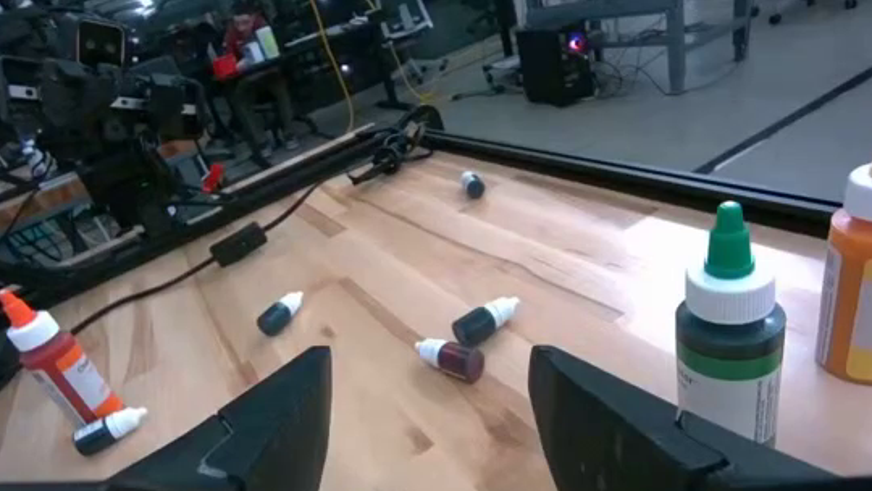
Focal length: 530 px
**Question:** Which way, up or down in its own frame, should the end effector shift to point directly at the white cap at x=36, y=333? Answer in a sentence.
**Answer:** The gripper should go down.

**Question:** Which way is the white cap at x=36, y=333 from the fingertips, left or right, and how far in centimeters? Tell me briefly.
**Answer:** Roughly 24.6 cm left.

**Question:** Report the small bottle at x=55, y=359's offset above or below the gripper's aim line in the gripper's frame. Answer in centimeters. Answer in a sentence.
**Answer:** The gripper should go 11.5 cm down.

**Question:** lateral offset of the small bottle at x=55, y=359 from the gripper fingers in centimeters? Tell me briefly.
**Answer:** Looks like 23.8 cm left.

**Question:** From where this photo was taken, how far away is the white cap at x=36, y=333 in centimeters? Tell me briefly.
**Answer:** Looks like 34.6 cm.

